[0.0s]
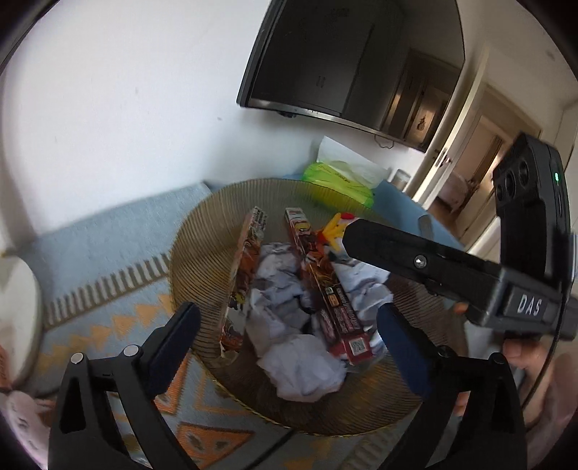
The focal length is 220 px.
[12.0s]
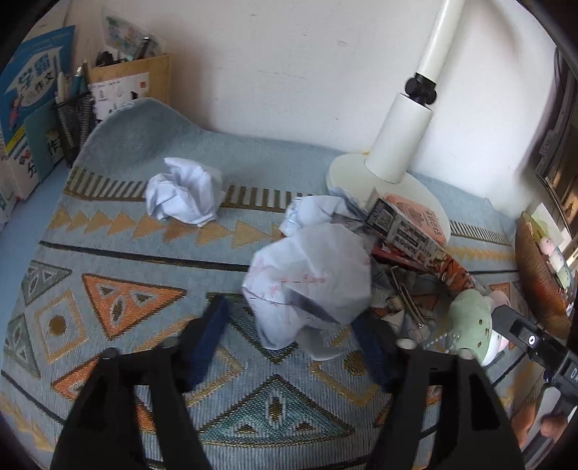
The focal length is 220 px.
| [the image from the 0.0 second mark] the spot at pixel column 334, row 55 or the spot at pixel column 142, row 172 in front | the spot at pixel column 334, row 55 |
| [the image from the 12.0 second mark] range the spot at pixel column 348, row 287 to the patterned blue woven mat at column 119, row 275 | 15.6 centimeters |
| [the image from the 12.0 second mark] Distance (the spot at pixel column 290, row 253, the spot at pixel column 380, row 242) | 7.3 centimeters |
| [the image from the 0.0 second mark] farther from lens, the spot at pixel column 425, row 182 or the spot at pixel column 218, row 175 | the spot at pixel column 425, row 182 |
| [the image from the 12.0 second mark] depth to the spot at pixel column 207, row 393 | 9.8 centimeters |
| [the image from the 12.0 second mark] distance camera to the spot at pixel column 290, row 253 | 10.2 centimeters |
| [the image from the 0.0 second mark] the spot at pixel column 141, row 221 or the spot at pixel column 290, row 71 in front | the spot at pixel column 290, row 71 |
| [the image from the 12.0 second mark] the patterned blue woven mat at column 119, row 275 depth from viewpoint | 13.1 centimeters |
